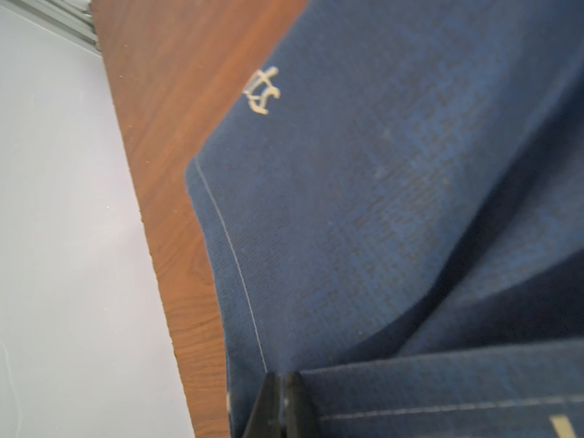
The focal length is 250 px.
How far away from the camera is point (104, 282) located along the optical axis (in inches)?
9.91

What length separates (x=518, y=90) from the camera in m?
0.074

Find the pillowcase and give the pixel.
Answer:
[364,212]

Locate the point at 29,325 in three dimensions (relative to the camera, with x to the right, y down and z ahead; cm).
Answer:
(-23.0, 8.7, 19.8)

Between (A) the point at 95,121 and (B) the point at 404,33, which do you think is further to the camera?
(A) the point at 95,121

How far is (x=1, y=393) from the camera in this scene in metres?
0.172

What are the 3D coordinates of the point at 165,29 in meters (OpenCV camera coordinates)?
(-0.122, -0.171, 0.236)

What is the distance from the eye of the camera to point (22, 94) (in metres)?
0.275

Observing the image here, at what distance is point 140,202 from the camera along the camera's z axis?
0.265 metres

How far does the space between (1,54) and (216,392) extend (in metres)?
0.430

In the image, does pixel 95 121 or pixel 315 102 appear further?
pixel 95 121

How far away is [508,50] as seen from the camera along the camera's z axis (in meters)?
0.075

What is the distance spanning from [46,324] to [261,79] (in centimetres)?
27.0

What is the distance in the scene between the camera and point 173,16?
0.229 m

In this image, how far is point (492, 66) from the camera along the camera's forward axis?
3.01 inches

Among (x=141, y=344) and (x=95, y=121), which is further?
(x=95, y=121)

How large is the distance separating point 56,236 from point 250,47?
0.838 ft

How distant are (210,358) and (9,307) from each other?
0.583 feet
